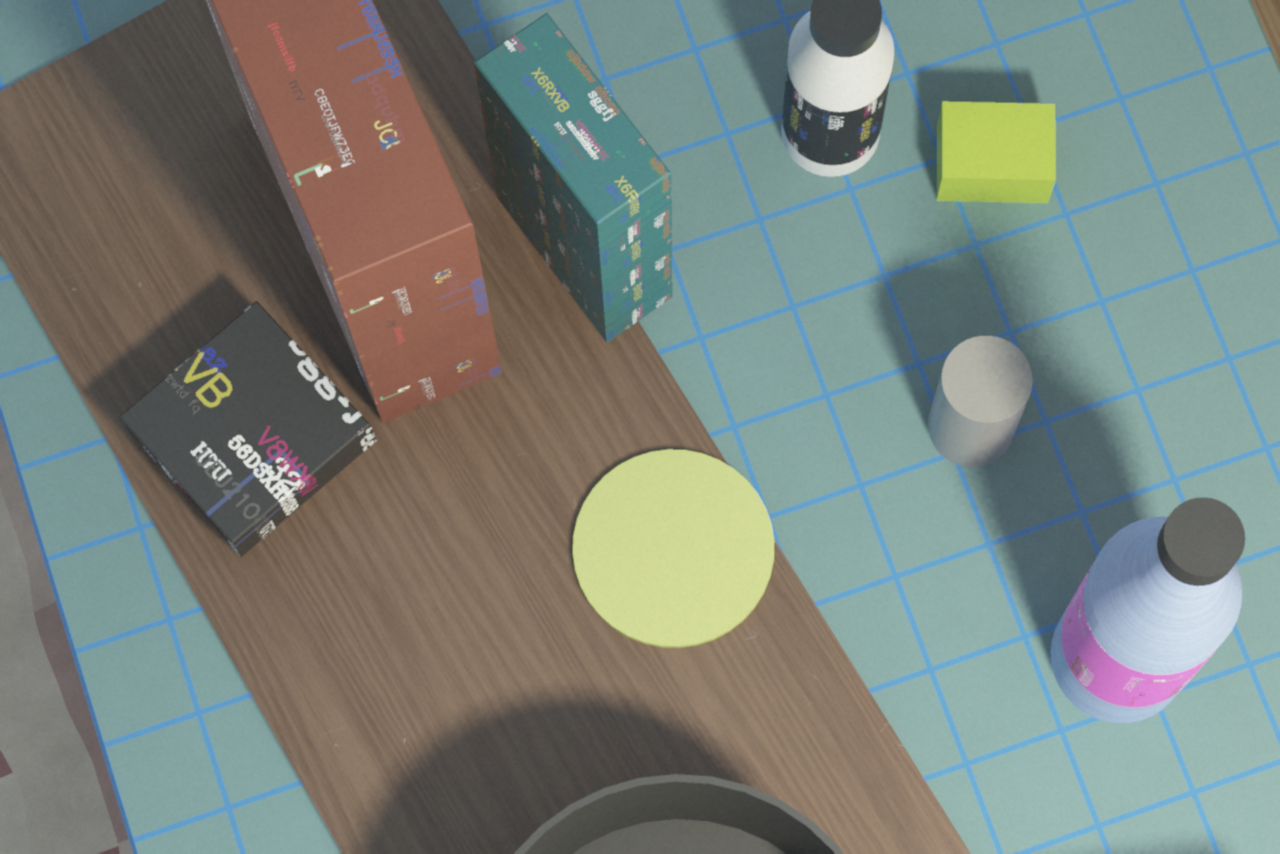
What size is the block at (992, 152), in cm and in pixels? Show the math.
True span ≈ 5.2 cm
Edges: (937, 152), (1054, 152)
Span in pixels = 1054 - 937 = 117 px
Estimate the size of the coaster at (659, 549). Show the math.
True span ≈ 8.9 cm
Edges: (573, 549), (773, 549)
Span in pixels = 773 - 573 = 200 px
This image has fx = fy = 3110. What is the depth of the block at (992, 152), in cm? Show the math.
Depth = focal length · true span / span in pixels = 3110 · 5.2 / 117 = 138.2 cm
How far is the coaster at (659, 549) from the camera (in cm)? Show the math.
Depth = focal length · true span / span in pixels = 3110 · 8.9 / 200 = 138.4 cm
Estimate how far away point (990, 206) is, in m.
1.425
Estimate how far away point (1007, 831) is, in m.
1.351
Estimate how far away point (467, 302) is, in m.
1.290
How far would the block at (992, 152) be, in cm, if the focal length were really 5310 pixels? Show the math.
Depth = focal length · true span / span in pixels = 5310 · 5.2 / 117 = 236.0 cm
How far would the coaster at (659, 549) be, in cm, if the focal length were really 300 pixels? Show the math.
Depth = focal length · true span / span in pixels = 300 · 8.9 / 200 = 13.3 cm
